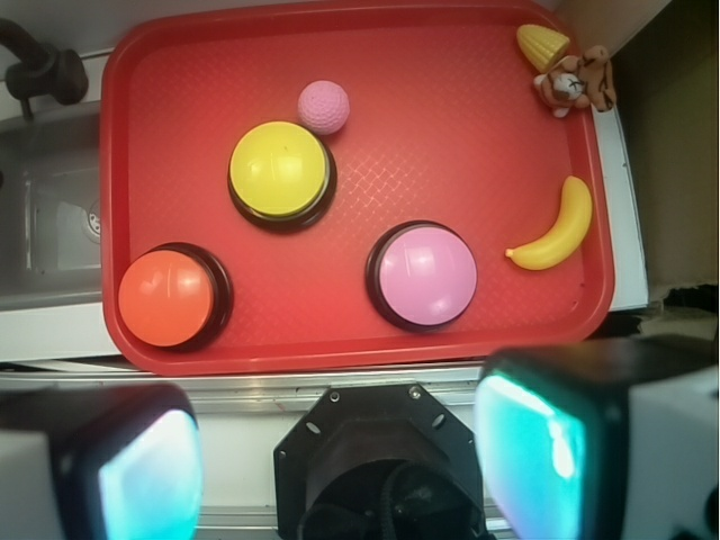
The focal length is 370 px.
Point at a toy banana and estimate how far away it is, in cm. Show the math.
Position in the image: (555, 231)
Edges: (525, 269), (590, 191)
Size in the image = √((590 − 525)² + (269 − 191)²) = 102 px
Physical size ≈ 8.2 cm
Distance from the camera = focal length × physical size / size in the image = 370 × 8.2 / 102 = 29.7 cm
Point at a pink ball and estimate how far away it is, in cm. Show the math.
Position in the image: (325, 107)
Edges: (311, 130), (335, 83)
Size in the image = √((335 − 311)² + (130 − 83)²) = 53 px
Physical size ≈ 4.1 cm
Distance from the camera = focal length × physical size / size in the image = 370 × 4.1 / 53 = 28.6 cm
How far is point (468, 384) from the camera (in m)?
0.292
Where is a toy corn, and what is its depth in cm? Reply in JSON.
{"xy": [541, 46], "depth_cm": 29.2}
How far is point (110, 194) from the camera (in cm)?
29.7
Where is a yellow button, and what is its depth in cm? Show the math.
Position in the image: (280, 171)
Edges: (230, 169), (326, 169)
Size in the image = 326 − 230 = 96 px
Physical size ≈ 7.3 cm
Distance from the camera = focal length × physical size / size in the image = 370 × 7.3 / 96 = 28.1 cm
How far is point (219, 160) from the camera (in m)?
0.308
